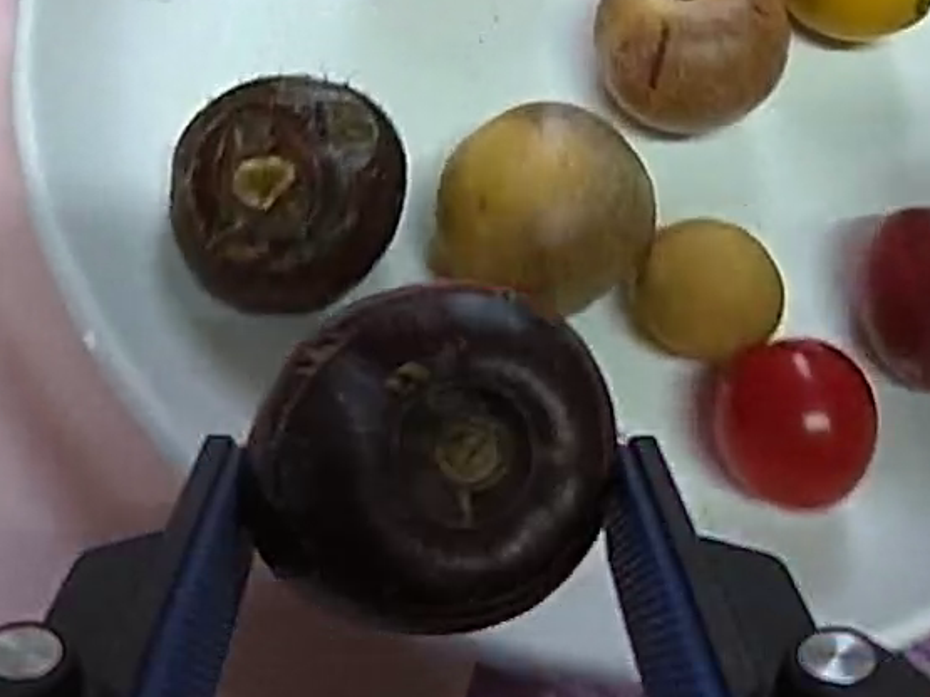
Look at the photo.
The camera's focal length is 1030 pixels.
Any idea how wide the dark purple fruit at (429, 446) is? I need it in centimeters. 4.0
